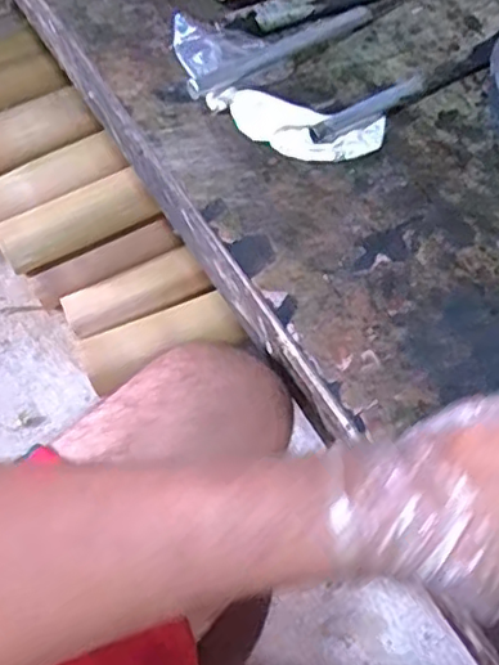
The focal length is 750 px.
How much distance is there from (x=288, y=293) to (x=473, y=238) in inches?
4.85

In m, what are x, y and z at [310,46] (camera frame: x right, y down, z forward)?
(0.043, -0.203, 0.522)

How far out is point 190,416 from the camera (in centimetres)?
46.2

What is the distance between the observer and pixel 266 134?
0.491 m

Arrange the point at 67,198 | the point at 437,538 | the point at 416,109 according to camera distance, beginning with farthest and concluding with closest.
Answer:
the point at 67,198 → the point at 416,109 → the point at 437,538

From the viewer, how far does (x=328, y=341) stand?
42.9cm

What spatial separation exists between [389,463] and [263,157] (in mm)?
255

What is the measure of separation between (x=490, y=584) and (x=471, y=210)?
0.843 feet

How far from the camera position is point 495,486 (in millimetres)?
284

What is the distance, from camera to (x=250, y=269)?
1.487ft

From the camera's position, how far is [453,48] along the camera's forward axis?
522 mm

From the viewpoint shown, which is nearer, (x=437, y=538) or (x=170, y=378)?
(x=437, y=538)

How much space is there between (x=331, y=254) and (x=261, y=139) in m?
0.098

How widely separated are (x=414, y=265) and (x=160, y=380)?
6.90 inches

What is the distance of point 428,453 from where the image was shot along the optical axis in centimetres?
29.9

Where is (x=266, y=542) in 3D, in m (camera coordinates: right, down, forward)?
(0.007, 0.079, 0.286)

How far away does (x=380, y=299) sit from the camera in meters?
0.442

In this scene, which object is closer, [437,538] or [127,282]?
[437,538]

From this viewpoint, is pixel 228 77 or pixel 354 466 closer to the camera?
pixel 354 466

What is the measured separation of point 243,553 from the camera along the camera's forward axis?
0.943 ft

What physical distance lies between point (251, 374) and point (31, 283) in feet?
2.036

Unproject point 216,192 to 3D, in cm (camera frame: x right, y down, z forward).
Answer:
(-2.1, -9.0, 47.7)

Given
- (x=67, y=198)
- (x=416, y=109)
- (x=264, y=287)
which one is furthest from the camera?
(x=67, y=198)
